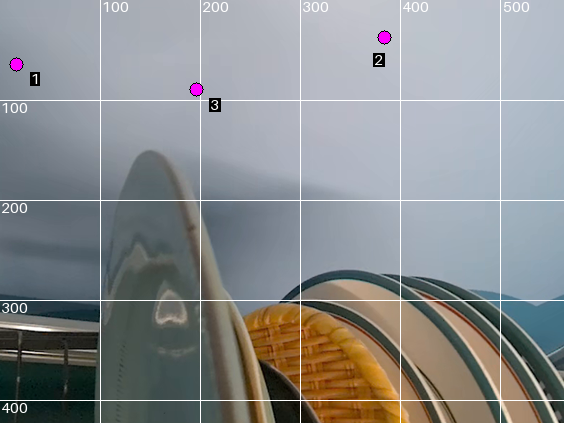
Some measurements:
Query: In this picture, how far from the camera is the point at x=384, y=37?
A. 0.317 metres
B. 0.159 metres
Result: A
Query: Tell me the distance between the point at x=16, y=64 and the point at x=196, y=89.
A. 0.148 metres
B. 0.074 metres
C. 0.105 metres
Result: C
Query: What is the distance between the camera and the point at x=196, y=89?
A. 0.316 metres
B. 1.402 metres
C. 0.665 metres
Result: A
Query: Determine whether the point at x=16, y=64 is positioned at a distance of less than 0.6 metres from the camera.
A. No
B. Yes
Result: B
